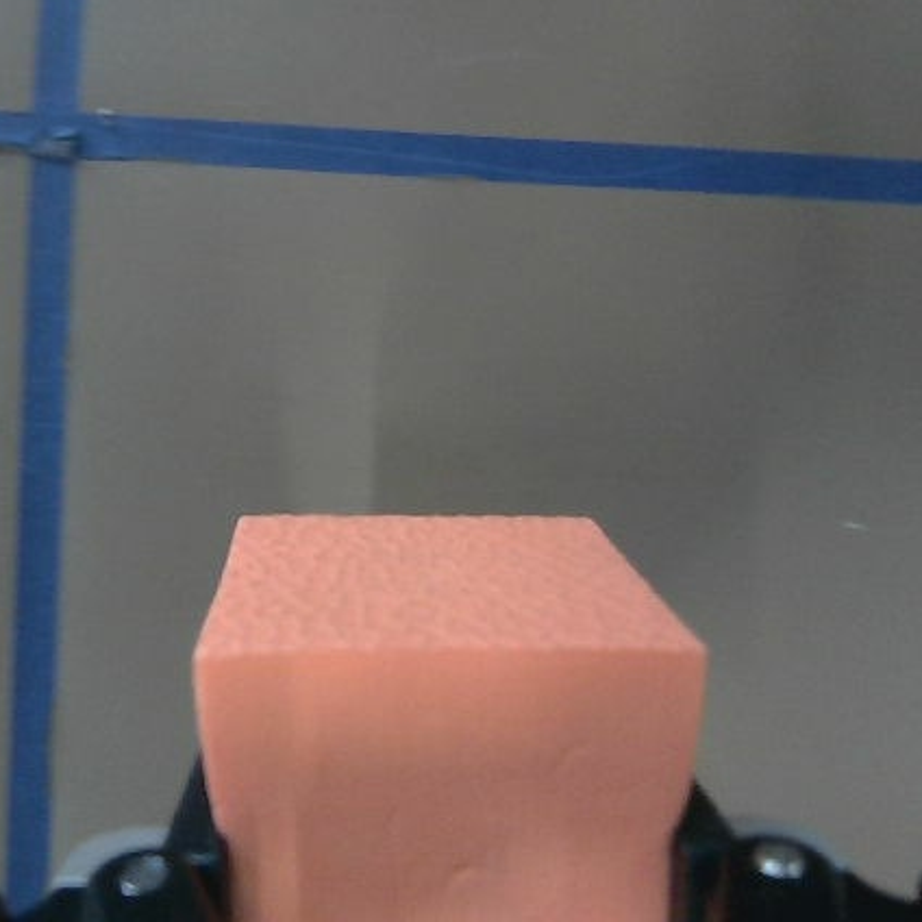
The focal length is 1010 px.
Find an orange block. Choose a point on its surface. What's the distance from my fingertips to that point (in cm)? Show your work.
Where the fingertips would meet: pixel (427, 767), depth ≈ 16.0 cm
Orange block: pixel (451, 703), depth ≈ 11.5 cm
Ahead = object depth − fingertip depth = 11.5 − 16.0 = -4.5 cm
Right of the fingertips ≈ -0.1 cm
Down from the fingertips ≈ -2.4 cm
Straight-line distance = √(ahead² + right² + down²) = √((-4.5)² + (-0.1)² + (-2.4)²) = 5.1 cm
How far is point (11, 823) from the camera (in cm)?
22.9
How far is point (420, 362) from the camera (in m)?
0.228
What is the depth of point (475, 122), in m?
0.227
